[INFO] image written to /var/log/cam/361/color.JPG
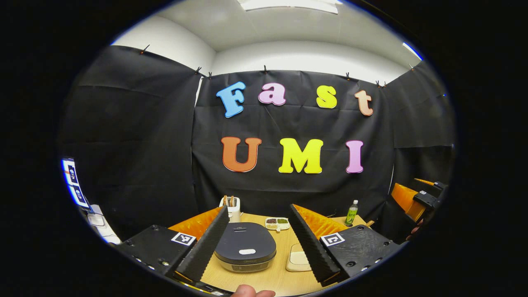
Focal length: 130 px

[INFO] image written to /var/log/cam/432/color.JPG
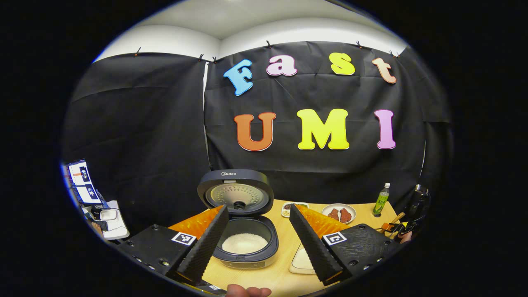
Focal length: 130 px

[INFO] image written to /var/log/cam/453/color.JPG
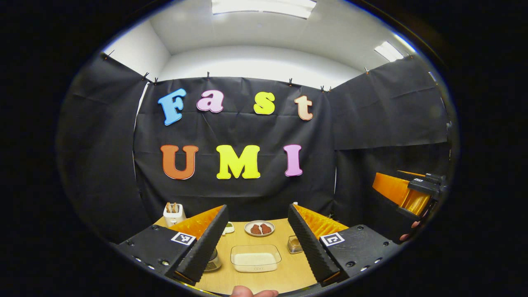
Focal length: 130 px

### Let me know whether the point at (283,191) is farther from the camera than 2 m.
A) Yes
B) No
B) No

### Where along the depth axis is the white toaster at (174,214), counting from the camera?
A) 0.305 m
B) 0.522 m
B) 0.522 m

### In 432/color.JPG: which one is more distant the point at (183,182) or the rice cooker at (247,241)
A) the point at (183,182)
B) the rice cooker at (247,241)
A) the point at (183,182)

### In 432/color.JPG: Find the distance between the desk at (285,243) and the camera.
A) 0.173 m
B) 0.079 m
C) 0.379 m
C) 0.379 m

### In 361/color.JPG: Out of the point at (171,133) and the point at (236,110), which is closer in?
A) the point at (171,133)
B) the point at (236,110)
A) the point at (171,133)

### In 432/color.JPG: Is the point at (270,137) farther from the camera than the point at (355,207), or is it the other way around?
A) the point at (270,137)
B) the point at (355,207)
A) the point at (270,137)

